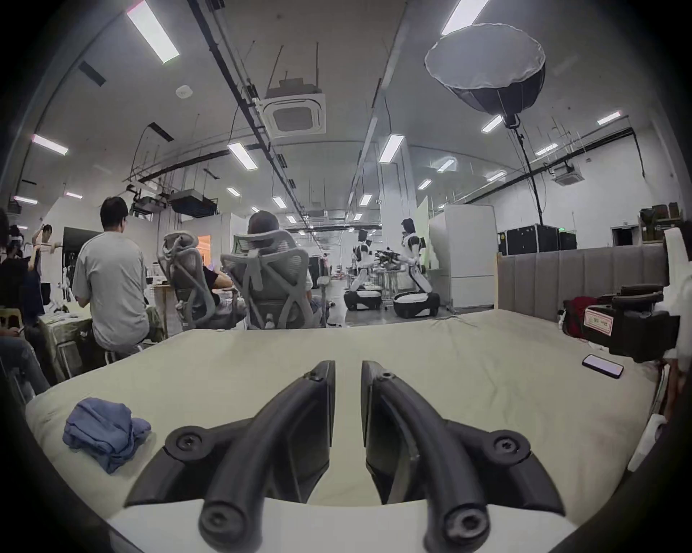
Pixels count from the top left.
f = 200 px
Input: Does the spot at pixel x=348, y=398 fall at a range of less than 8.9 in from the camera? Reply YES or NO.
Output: NO
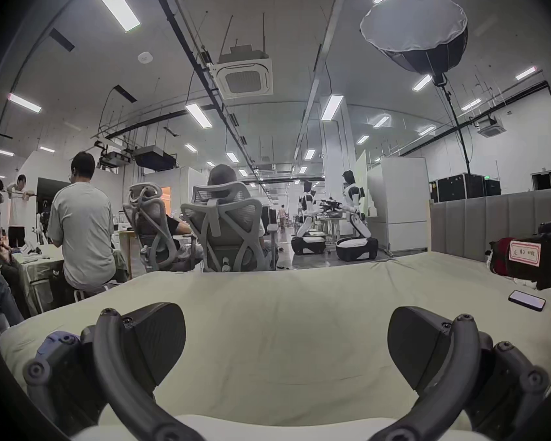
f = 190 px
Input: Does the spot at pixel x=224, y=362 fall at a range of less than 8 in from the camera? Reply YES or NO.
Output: NO
